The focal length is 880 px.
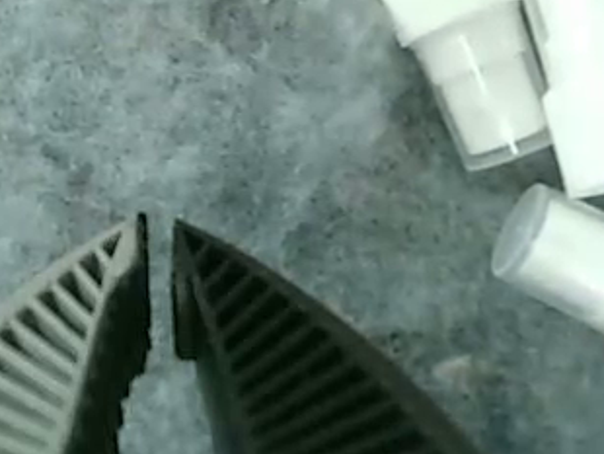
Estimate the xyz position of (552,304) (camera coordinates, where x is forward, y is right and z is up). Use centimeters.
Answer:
(14.2, 3.9, -1.2)

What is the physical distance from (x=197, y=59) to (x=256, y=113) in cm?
1.4

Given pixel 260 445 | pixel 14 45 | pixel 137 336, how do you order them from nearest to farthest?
pixel 260 445
pixel 137 336
pixel 14 45

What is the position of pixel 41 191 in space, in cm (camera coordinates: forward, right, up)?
(14.4, -4.3, 0.6)

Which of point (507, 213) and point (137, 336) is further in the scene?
point (507, 213)

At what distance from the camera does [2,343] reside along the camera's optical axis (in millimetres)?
102

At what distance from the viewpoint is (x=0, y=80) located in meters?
0.15

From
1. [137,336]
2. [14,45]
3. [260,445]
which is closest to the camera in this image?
[260,445]

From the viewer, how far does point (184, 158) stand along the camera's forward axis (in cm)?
14.5

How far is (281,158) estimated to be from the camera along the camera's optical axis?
0.15 metres

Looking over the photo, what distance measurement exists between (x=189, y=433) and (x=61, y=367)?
0.153ft

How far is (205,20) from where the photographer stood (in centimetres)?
14.8

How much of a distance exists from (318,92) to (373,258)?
29mm

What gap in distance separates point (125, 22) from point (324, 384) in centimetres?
7.9

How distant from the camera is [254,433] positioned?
3.63 inches

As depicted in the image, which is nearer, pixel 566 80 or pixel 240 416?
pixel 240 416

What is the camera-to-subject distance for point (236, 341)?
0.351 feet

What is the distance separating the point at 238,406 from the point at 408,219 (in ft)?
0.20

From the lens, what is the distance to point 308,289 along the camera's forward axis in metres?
0.14

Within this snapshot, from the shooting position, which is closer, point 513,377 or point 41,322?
point 41,322

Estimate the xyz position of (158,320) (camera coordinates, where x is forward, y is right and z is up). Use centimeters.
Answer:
(14.3, -2.3, -1.5)

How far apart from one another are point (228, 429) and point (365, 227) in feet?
0.19

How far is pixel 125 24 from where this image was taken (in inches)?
5.81
